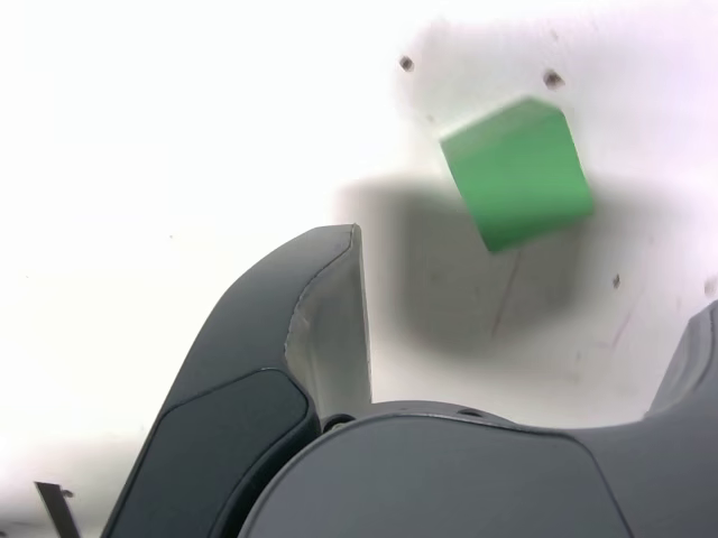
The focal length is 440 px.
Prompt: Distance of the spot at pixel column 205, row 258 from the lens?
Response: 22.6 cm from the camera.

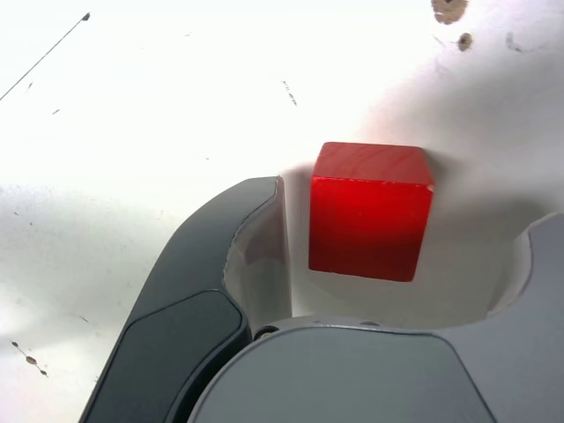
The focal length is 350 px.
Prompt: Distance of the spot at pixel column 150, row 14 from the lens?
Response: 14.2 cm from the camera.

